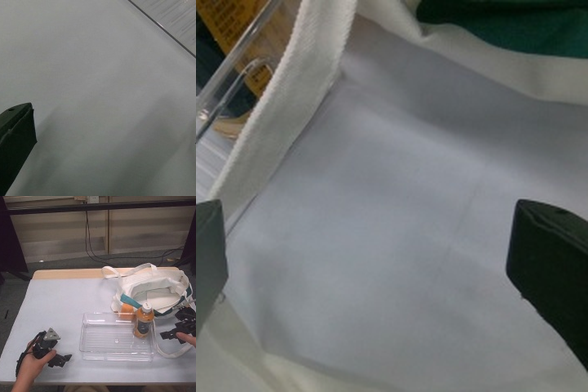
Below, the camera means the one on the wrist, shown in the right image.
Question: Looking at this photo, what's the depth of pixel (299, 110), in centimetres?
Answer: 11.5

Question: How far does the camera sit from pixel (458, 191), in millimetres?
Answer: 165

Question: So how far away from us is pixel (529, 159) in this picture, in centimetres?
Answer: 16.6

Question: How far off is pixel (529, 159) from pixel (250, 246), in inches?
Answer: 5.2

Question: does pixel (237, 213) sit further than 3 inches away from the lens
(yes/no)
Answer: Yes

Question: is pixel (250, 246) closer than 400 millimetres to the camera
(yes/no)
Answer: Yes

